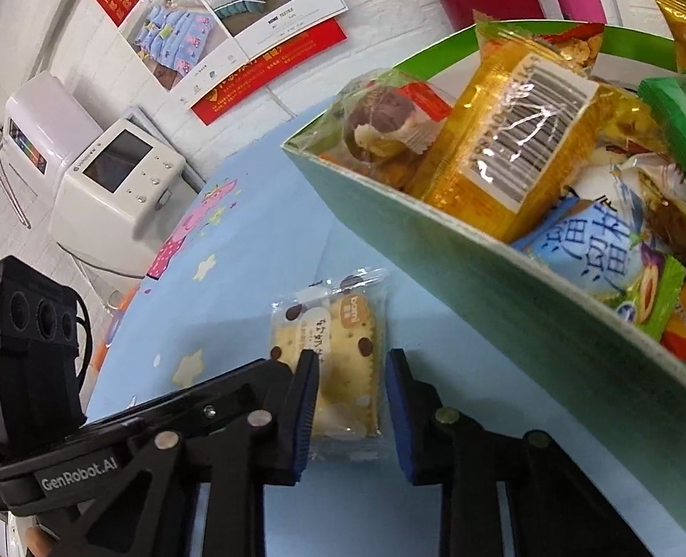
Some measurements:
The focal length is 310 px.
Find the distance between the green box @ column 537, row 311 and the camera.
around 5.5 centimetres
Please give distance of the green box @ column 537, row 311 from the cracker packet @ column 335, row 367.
around 9.1 centimetres
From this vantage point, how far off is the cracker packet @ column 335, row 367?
around 12.9 centimetres
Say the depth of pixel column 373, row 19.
around 35.4 centimetres
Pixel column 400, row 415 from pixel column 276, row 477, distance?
around 4.1 centimetres
